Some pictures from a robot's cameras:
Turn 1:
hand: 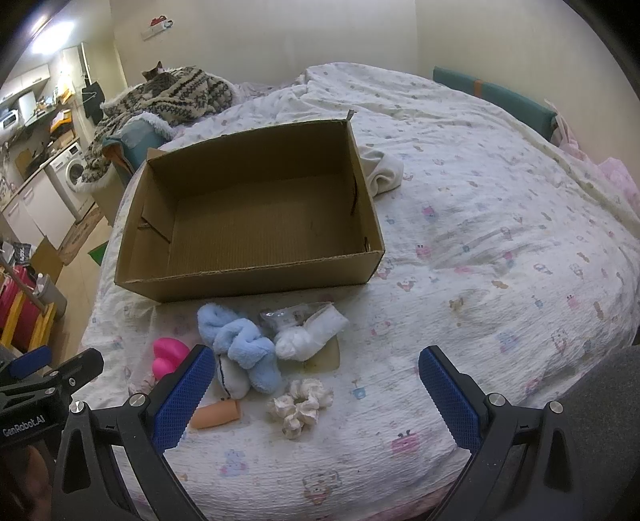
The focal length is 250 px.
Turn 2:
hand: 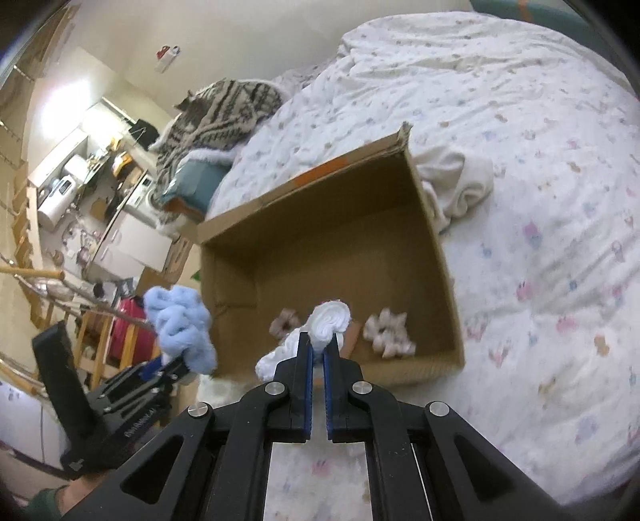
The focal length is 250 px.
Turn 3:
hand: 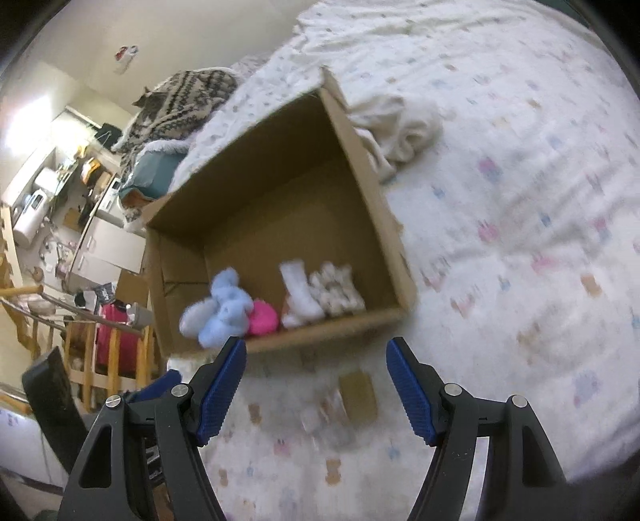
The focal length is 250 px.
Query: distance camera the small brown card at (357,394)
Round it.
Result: 0.19m
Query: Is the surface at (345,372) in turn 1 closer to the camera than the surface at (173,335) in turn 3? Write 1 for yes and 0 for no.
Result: 1
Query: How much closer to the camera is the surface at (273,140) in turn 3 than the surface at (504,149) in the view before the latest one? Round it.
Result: 0.05m
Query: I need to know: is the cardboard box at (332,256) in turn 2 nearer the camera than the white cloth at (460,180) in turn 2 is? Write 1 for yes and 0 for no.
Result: 0
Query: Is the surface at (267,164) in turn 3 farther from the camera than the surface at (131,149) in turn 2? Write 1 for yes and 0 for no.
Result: 0
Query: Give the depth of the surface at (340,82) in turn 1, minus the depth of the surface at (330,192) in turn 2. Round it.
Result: 0.77m
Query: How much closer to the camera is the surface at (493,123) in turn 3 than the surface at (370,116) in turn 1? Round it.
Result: 0.50m
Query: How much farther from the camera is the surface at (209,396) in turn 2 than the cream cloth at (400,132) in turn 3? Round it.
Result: 0.15m
